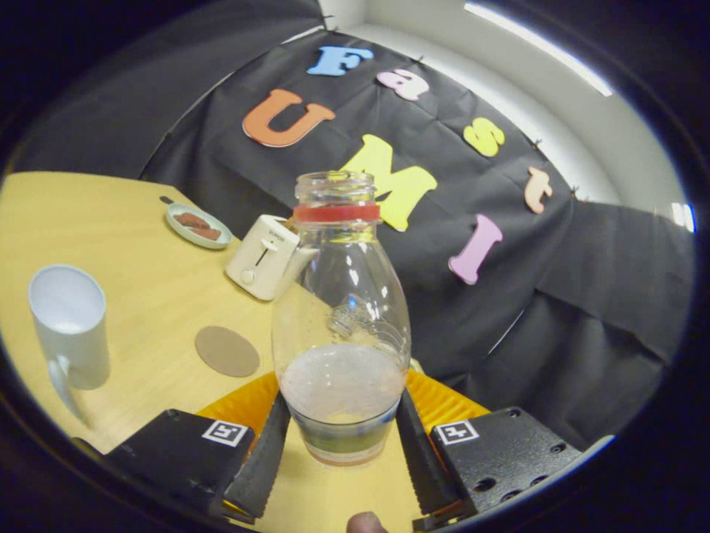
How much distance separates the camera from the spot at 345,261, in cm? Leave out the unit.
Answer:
8.7
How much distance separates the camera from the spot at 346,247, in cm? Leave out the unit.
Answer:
8.8
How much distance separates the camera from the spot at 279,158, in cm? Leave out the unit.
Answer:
76.1
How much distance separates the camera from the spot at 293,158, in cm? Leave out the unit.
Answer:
76.8
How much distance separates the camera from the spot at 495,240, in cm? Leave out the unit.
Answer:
87.8
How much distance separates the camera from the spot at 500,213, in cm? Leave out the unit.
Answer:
88.0
